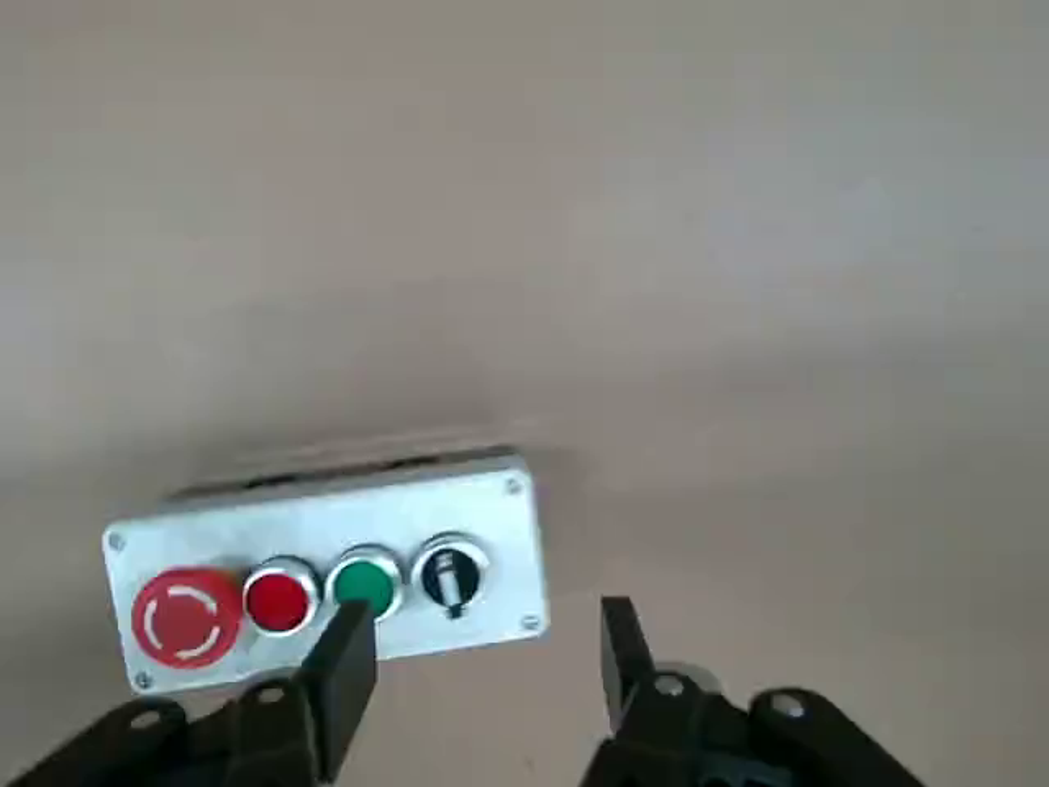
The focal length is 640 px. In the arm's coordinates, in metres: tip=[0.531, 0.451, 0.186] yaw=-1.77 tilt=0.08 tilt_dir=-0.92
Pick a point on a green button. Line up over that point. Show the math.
Green button: at (363, 581)
Where the gripper would land: (493, 517)
Gap right in the image ≈ -0.051 m
Gap up in the image ≈ -0.021 m
Image right, in the arm's axes = (cos(yaw), sin(yaw)) = (cos(-1.77), sin(-1.77)) = (-0.198, -0.980)
Image up, in the arm's axes = (-sin(yaw), cos(yaw)) = (0.980, -0.198)
Move = gap right * image right + gap up * image up = -0.051 * (-0.198, -0.980) + (-0.021) * (0.980, -0.198) = (-0.010, 0.054) m
Goal = tip + move = (0.531, 0.451) + (-0.010, 0.054) = (0.521, 0.505) m
Distance to move = sqrt((-0.010)^2 + 0.054^2) = 0.055 m
Lined up before moving (within 0.02 m)? 0.055 >= 0.02, so no
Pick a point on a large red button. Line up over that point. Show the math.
Large red button: at (187, 607)
Where the gripper would land: (493, 517)
Gap right in the image ≈ -0.112 m
Gap up in the image ≈ -0.026 m
Image right, in the arm's axes = (cos(yaw), sin(yaw)) = (cos(-1.77), sin(-1.77)) = (-0.198, -0.980)
Image up, in the arm's axes = (-sin(yaw), cos(yaw)) = (0.980, -0.198)
Move = gap right * image right + gap up * image up = -0.112 * (-0.198, -0.980) + (-0.026) * (0.980, -0.198) = (-0.003, 0.115) m
Goal = tip + move = (0.531, 0.451) + (-0.003, 0.115) = (0.528, 0.566) m
Distance to move = sqrt((-0.003)^2 + 0.115^2) = 0.115 m
Lined up before moving (within 0.02 m)? 0.115 >= 0.02, so no
